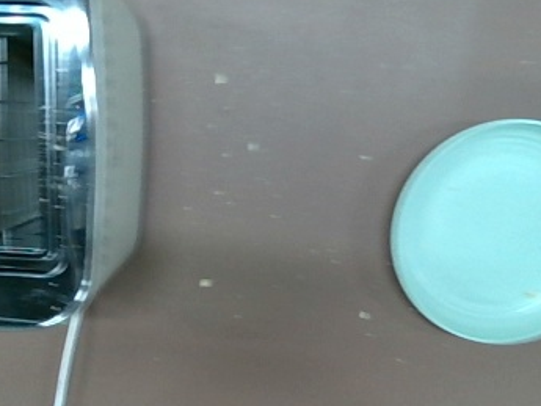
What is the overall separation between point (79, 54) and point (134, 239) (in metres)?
0.21

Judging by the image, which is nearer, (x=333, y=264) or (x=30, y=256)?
(x=30, y=256)

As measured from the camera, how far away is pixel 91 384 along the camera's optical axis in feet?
1.87

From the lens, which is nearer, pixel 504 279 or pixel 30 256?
pixel 30 256

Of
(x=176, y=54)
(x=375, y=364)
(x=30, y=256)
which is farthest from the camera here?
(x=375, y=364)

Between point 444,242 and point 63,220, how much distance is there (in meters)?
0.34

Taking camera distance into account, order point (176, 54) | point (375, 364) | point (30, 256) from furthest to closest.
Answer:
point (375, 364) → point (176, 54) → point (30, 256)

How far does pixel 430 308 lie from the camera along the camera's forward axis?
55.7 centimetres

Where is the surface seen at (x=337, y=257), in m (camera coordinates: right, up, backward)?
(0.061, -0.051, -0.563)

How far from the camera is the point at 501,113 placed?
55.1 cm

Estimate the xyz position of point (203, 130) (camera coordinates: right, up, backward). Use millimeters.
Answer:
(-61, 63, -544)

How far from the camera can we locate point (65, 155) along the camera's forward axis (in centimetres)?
36.4

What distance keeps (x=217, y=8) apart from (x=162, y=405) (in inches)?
14.62

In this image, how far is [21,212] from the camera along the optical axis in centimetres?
39.0

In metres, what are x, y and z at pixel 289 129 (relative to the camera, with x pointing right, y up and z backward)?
(0.016, 0.064, -0.546)

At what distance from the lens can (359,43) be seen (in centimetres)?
53.9

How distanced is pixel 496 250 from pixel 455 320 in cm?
7.3

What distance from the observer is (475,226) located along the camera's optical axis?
0.56m

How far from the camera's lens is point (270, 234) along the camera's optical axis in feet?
1.83

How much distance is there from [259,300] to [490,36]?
304 mm

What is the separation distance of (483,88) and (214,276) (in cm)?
28.9

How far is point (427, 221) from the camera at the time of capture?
554 millimetres
